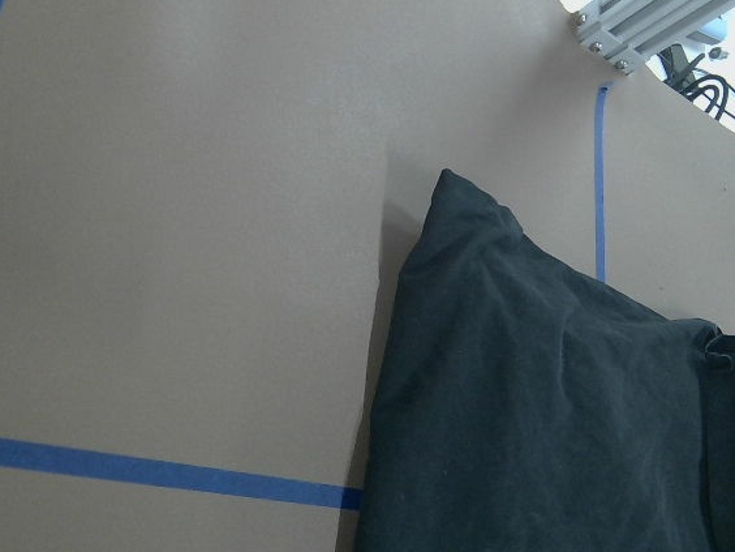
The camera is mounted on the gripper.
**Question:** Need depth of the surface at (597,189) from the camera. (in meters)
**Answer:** 0.465 m

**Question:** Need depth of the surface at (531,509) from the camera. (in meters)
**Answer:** 0.338 m

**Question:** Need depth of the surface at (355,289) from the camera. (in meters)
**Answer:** 0.327 m

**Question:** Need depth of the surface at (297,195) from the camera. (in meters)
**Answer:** 0.324 m

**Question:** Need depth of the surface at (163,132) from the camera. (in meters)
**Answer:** 0.294 m

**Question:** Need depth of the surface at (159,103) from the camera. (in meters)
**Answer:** 0.297 m

